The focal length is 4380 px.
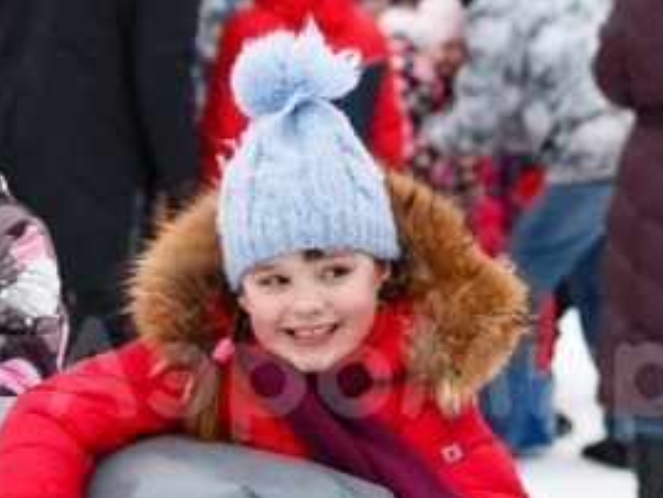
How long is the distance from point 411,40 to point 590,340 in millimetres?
1146

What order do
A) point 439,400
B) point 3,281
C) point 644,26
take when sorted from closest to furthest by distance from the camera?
point 439,400 < point 3,281 < point 644,26

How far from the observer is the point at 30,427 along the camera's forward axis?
13.9ft

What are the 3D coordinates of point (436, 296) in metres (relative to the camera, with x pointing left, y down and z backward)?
(-0.10, 0.05, -4.28)

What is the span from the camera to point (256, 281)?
4.33m

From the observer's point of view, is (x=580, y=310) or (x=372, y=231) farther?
(x=580, y=310)

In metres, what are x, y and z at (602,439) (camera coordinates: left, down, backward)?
(-0.77, 0.54, -12.42)

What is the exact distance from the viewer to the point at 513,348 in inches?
171

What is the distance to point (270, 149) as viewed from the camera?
169 inches

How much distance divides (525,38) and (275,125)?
279 inches

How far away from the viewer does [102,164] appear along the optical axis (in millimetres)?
10310

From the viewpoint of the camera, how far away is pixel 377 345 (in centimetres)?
430

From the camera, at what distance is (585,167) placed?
37.3ft

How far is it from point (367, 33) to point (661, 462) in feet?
5.07

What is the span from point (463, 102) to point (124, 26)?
150 cm

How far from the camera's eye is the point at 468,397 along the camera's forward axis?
424 cm

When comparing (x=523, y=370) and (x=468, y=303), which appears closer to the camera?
(x=468, y=303)

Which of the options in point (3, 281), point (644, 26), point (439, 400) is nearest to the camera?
point (439, 400)

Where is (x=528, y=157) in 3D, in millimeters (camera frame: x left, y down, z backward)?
(-538, -250, -12003)

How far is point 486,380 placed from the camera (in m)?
4.25

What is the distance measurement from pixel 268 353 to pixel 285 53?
0.30 metres

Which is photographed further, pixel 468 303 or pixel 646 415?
pixel 646 415

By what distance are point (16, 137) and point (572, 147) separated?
65.9 inches
